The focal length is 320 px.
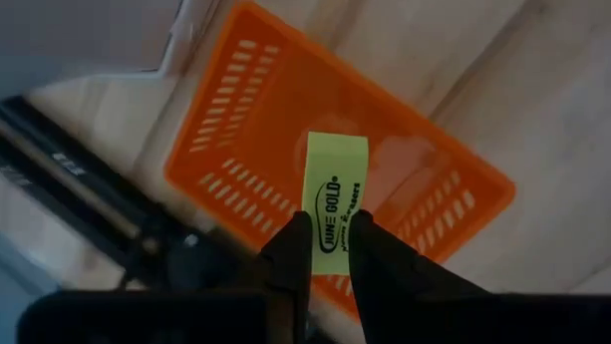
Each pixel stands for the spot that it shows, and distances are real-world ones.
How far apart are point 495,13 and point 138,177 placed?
278mm

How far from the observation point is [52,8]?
121 mm

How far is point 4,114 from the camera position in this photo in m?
0.271

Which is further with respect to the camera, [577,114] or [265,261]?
[577,114]

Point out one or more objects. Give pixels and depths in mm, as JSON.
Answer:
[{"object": "pale green eraser", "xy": [335, 203], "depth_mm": 103}, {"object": "orange bin", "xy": [248, 111], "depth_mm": 213}]

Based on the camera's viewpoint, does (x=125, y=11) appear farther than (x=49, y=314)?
Yes

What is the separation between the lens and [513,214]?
0.195 m

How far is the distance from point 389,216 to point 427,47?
106mm

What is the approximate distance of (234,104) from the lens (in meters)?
0.196

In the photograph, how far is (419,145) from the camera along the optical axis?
0.195 m

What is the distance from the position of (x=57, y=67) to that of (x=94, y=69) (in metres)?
0.022

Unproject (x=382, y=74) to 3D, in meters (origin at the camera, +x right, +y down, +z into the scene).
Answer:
(0.045, -0.058, 0.191)

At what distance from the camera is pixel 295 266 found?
68mm

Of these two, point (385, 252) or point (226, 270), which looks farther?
point (226, 270)

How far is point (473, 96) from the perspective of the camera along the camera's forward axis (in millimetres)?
181

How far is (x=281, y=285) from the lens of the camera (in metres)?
0.061

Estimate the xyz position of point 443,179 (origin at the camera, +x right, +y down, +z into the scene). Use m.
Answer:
(0.084, 0.005, 0.197)
